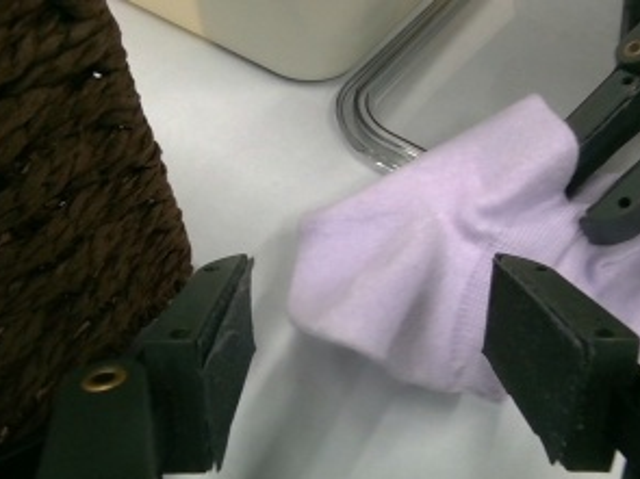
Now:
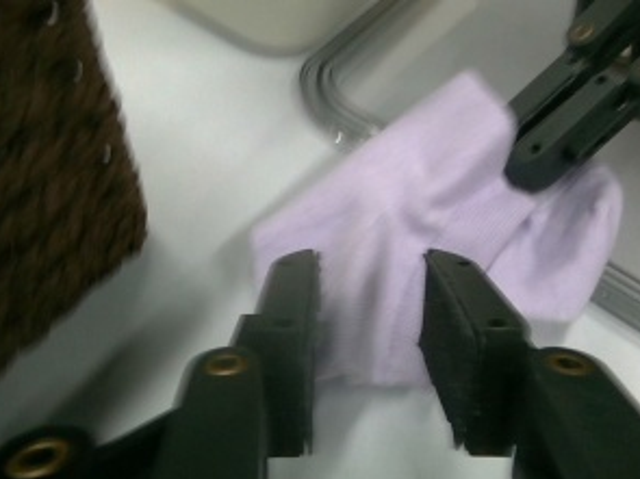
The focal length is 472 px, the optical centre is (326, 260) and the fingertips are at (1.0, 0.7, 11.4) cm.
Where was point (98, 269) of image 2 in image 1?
[147, 307]
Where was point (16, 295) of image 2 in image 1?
[70, 336]
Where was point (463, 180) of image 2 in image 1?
[521, 193]
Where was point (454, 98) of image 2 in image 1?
[518, 116]
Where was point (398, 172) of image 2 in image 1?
[454, 181]
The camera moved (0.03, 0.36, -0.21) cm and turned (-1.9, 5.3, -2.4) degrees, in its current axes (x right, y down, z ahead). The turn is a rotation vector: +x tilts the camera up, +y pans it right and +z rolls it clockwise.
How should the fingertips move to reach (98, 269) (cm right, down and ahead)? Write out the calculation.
Same point in image 1: (147, 307)
Lens distortion: small
Without the rotation = (147, 307) rotated by (1.9, -5.3, 2.4) degrees = (94, 284)
Parallax in y = 284 - 269 = 15 px
Pixels from centre = 284 - 260 = 24 px
Depth = (focal length * move down - pixels from centre * move ahead) / parallax = (472 * 0.36 - 24 * (-0.21)) / 15 = (169.92 - (-5.04)) / 15 = 174.96 / 15 = 11.7 cm
Right of the camera = (x - centre x) * depth / focal length = (98 - 326) * 11.7 / 472 = -5.7 cm
Down from the camera = (y - centre y) * depth / focal length = (269 - 260) * 11.7 / 472 = 0.2 cm
Offset = (right, down, depth) - fingertips = (-5.7, 0.2, 11.7) - (1.0, 0.7, 11.4) = (-6.7, -0.5, 0.3) cm
Is that point where the fingertips would close? no
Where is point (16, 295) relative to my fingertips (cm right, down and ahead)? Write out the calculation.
Same point in image 1: (70, 336)
Lens distortion: small
Without the rotation = (70, 336) rotated by (1.9, -5.3, 2.4) degrees = (9, 312)
Parallax in y = 312 - 295 = 17 px
Pixels from centre = 312 - 260 = 52 px
Depth = (focal length * move down - pixels from centre * move ahead) / parallax = (472 * 0.36 - 52 * (-0.21)) / 17 = (169.92 - (-10.92)) / 17 = 180.84 / 17 = 10.6 cm
Right of the camera = (x - centre x) * depth / focal length = (16 - 326) * 10.6 / 472 = -7.0 cm
Down from the camera = (y - centre y) * depth / focal length = (295 - 260) * 10.6 / 472 = 0.8 cm
Offset = (right, down, depth) - fingertips = (-7.0, 0.8, 10.6) - (1.0, 0.7, 11.4) = (-8.0, 0.1, -0.8) cm
Is that point where the fingertips would close? no
